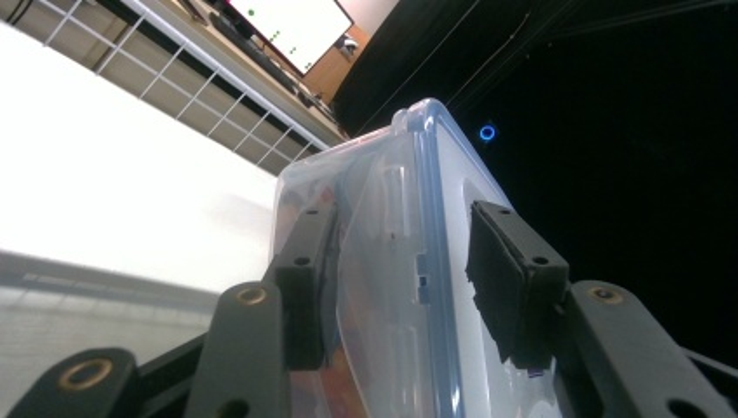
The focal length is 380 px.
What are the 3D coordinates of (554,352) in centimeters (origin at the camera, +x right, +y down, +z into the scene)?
(3.7, 2.9, 7.5)

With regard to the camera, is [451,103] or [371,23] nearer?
[451,103]

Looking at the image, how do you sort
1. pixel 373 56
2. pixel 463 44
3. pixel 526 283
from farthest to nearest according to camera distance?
1. pixel 373 56
2. pixel 463 44
3. pixel 526 283

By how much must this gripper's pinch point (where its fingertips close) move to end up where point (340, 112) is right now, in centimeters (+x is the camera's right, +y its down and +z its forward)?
(-16.8, -53.4, 194.1)

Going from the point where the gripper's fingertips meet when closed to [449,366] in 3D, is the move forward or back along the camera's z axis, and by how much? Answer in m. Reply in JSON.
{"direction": "back", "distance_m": 0.035}

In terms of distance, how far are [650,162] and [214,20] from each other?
60.77 inches

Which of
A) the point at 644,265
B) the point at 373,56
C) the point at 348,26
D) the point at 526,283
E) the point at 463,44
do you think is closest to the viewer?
the point at 526,283

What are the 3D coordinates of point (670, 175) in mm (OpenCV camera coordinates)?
(916, -104, 1138)

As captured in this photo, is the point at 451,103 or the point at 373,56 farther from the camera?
the point at 373,56

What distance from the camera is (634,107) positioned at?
1.22 metres

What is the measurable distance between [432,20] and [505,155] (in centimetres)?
87.2

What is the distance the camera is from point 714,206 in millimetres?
1074

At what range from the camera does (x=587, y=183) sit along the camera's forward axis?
1237mm

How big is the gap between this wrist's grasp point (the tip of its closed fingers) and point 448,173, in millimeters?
23

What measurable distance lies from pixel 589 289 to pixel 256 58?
1.64 meters

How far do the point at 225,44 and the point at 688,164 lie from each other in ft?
5.01

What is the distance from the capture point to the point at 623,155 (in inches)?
47.49

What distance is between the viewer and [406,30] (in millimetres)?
1887

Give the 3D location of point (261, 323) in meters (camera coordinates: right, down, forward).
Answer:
(-0.018, 0.019, 0.063)

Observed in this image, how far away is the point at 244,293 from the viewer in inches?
2.79

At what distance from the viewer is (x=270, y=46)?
1.62 m

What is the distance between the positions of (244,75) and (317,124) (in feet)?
1.34

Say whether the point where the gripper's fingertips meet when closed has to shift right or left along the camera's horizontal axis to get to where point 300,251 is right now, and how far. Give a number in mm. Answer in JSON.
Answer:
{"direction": "left", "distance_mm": 24}

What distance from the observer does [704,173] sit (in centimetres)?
110.0

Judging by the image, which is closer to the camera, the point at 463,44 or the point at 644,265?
the point at 644,265

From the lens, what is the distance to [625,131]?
1.22 m
